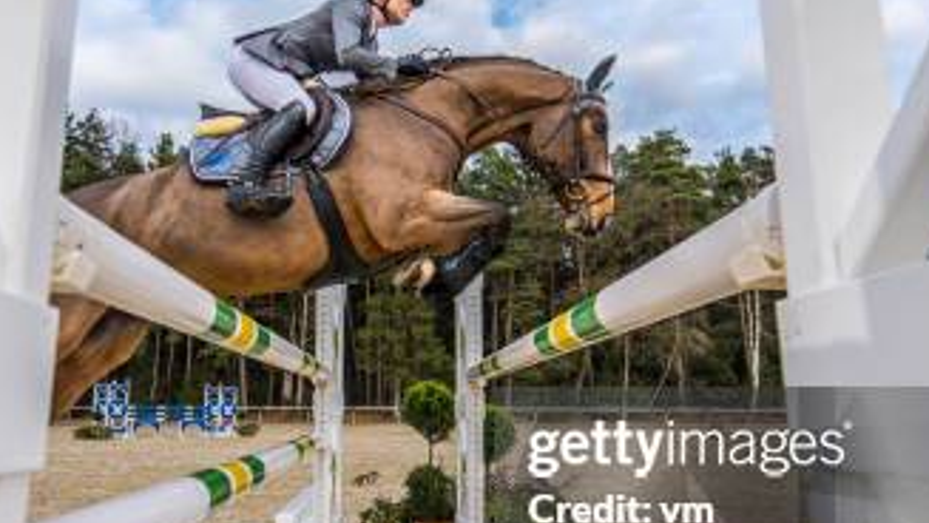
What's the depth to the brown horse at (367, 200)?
roughly 3.50 metres

